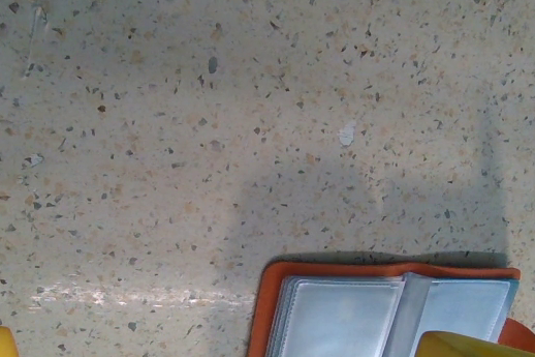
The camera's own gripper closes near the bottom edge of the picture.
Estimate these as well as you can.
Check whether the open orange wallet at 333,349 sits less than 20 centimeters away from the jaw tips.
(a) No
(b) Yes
b
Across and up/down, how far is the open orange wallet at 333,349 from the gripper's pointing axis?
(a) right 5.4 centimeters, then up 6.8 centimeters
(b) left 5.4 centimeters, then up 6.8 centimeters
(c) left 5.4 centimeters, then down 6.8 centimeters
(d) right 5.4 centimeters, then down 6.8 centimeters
d
